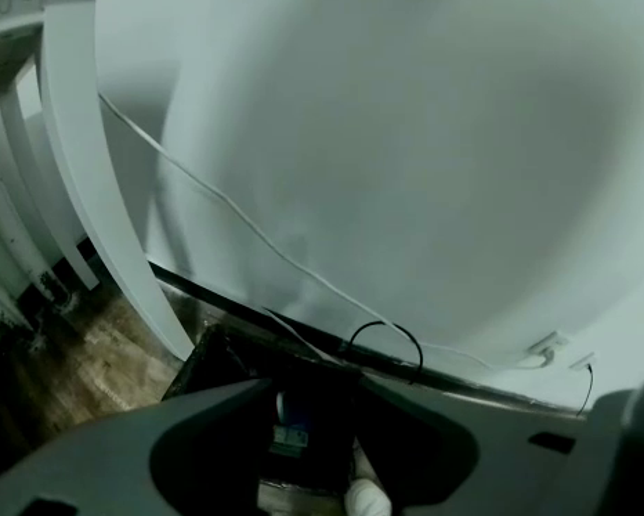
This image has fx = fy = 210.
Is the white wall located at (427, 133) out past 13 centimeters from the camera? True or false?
True
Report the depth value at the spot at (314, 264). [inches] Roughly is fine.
Roughly 16 inches
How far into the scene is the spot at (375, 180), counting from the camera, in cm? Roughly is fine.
Roughly 28 centimeters
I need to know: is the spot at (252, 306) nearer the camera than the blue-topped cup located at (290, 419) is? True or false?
False
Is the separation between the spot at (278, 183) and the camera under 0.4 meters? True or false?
True
